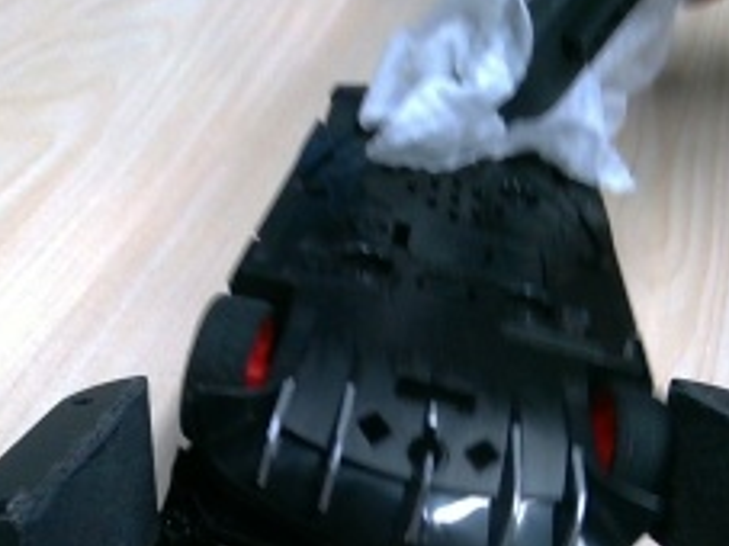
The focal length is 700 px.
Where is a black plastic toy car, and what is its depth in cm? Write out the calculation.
Pixel: (412, 509)
Endpoints: (200, 329), (658, 507)
Apparent span = √((658 − 200)² + (507 − 329)²) = 491 px
Real span ≈ 5.9 cm
Distance from the camera = focal length × real span / apparent span = 700 × 5.9 / 491 = 8.4 cm
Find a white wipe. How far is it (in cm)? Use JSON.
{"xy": [454, 62], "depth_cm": 13.7}
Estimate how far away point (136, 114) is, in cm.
19.4
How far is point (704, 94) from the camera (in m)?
0.241
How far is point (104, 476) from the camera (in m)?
0.075
